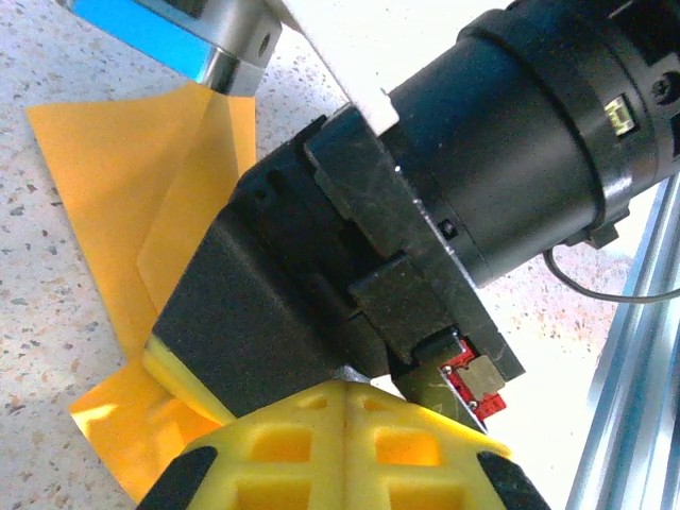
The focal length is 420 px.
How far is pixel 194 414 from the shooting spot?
0.443 ft

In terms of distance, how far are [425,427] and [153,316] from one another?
10.9 centimetres

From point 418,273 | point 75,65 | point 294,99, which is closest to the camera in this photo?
point 418,273

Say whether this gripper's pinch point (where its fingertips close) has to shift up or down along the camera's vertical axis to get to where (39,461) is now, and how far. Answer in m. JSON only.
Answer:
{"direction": "down", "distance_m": 0.026}

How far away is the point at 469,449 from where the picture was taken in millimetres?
63

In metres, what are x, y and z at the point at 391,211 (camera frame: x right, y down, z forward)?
(0.008, -0.007, 0.064)

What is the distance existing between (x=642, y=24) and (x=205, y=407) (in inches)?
5.12

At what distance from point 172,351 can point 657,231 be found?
32.0 cm

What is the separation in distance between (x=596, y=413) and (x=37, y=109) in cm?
28.2

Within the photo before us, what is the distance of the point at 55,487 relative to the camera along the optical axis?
0.118m

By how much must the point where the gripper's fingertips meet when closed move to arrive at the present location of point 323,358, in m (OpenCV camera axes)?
(-0.005, -0.009, 0.007)

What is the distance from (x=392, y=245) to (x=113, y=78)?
0.168m

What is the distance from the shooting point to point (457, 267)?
0.067m

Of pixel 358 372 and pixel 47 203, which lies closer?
pixel 358 372

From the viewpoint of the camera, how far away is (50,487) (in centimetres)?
11.7

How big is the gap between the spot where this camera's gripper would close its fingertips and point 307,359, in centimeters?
1.4

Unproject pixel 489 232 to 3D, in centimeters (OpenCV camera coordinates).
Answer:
(3.2, -0.5, 8.7)

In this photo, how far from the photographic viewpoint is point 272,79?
0.208 meters

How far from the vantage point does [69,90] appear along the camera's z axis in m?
0.165

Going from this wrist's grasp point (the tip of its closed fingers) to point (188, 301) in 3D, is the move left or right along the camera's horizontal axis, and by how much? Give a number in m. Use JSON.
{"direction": "left", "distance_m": 0.037}

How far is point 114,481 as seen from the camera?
0.123 m

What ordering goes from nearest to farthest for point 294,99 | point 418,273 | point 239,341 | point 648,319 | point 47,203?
point 418,273 → point 239,341 → point 47,203 → point 294,99 → point 648,319

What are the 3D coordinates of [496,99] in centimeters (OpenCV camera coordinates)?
(3.2, -3.1, 8.3)

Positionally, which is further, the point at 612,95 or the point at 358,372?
the point at 358,372

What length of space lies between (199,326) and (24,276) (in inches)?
3.11

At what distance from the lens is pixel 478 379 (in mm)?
79

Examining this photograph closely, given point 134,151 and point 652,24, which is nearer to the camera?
point 652,24
